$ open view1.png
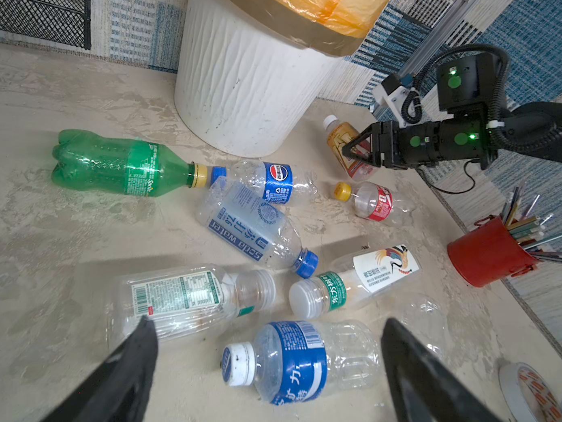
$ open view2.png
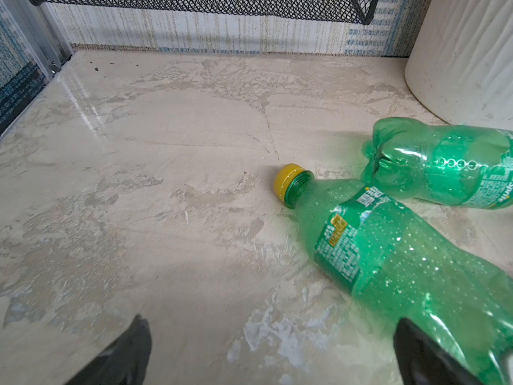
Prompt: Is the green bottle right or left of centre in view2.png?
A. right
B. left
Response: A

